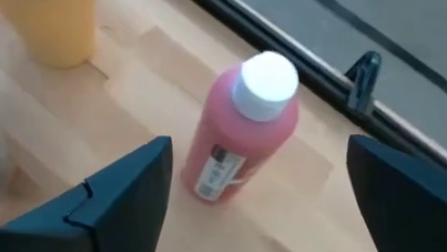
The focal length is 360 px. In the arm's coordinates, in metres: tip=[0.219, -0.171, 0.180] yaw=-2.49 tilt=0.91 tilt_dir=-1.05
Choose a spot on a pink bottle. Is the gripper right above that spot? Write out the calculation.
Pink bottle: at (242, 131)
Spot straight below the gripper: (207, 246)
Error right in the picture ≈ 0.002 m
Error up in the picture ≈ 0.035 m
Picture right, in the arm's axes = (cos(yaw), sin(yaw)) = (cos(-2.49), sin(-2.49)) = (-0.795, -0.606)
Picture up, in the arm's axes = (-sin(yaw), cos(yaw)) = (0.606, -0.795)
Move = error right * picture right + error up * picture up = 0.002 * (-0.795, -0.606) + 0.035 * (0.606, -0.795) = (0.020, -0.029) m
Goal = tip + move = (0.219, -0.171) + (0.020, -0.029) = (0.239, -0.200) m
Length of the move = sqrt(0.020^2 + (-0.029)^2) = 0.035 m
Lined up (within 0.02 m)? 0.035 >= 0.02, so no
